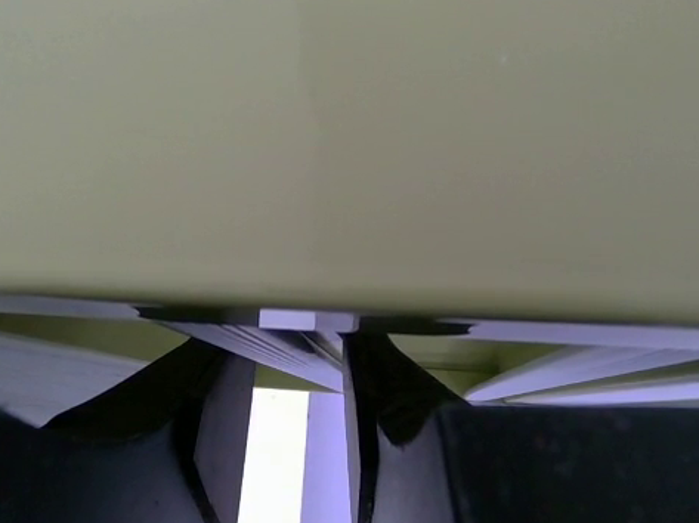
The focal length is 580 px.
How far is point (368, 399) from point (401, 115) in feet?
0.14

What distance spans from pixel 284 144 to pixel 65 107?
23mm

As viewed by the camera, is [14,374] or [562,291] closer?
[562,291]

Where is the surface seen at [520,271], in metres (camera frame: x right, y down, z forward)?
(0.015, 0.001, 0.053)

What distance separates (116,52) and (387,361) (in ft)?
0.21

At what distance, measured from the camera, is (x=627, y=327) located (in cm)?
5.4

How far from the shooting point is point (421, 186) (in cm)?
5.4

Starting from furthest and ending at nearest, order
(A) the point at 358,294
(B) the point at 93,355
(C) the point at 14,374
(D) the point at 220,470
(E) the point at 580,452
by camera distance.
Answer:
1. (B) the point at 93,355
2. (C) the point at 14,374
3. (D) the point at 220,470
4. (A) the point at 358,294
5. (E) the point at 580,452

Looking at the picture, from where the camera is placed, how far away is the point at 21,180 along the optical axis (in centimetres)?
5.6

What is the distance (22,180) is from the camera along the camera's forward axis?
0.182 feet

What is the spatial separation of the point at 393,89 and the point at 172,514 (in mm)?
53

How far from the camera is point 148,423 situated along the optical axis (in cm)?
6.9

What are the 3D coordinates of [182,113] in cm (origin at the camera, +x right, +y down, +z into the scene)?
(-1.6, -1.5, 5.6)

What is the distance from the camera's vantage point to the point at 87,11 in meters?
0.06

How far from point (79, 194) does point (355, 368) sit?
0.183 feet

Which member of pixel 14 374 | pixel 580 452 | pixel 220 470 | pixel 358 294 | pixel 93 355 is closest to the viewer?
pixel 580 452

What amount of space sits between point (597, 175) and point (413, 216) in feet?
0.06

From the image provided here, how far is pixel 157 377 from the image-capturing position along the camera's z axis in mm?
90

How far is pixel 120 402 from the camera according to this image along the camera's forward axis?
0.259 ft

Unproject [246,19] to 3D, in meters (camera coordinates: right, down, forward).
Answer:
(-0.010, -0.024, 0.057)

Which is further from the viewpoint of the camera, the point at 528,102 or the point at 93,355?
the point at 93,355

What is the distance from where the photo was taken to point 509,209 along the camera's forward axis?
5.3cm

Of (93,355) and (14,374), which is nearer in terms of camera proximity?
(14,374)
